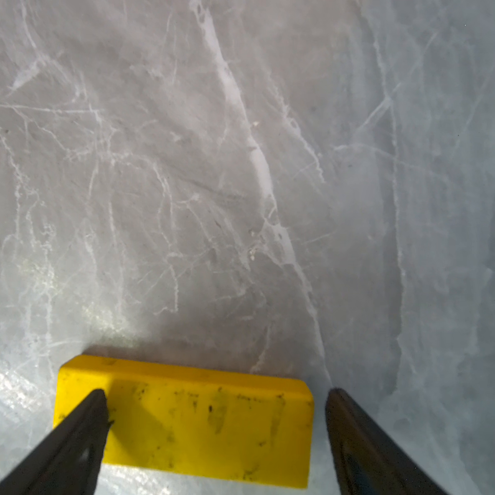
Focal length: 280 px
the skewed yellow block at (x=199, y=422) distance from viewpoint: 9.7 cm.
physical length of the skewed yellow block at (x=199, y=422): 8.9 cm.
